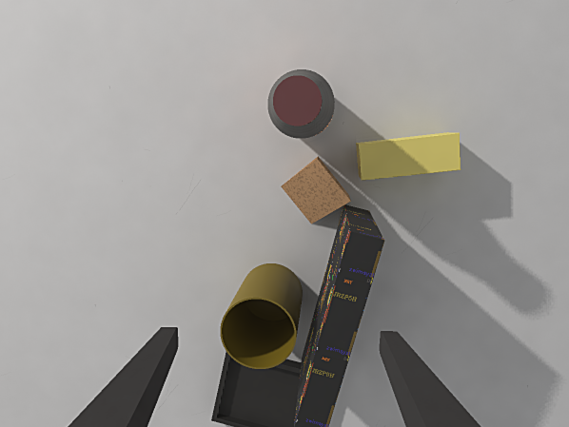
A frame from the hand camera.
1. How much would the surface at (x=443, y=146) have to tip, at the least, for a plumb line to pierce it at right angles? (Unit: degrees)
0
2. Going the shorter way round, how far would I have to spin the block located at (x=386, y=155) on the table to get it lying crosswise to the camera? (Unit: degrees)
7
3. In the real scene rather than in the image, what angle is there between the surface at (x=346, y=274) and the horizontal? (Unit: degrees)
0
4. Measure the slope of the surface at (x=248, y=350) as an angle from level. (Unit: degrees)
90
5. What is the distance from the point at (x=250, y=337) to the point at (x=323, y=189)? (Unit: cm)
14.6
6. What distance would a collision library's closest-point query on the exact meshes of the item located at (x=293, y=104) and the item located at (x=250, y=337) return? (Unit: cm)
12.3
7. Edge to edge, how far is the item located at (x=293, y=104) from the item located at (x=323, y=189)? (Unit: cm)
1.9
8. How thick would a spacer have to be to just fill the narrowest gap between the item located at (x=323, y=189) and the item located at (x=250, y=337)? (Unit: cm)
4.9
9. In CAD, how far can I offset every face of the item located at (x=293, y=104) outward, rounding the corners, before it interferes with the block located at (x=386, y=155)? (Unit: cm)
2.9
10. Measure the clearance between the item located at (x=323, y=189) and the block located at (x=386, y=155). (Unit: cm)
1.7
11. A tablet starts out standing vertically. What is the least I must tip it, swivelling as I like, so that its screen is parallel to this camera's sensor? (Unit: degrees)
79
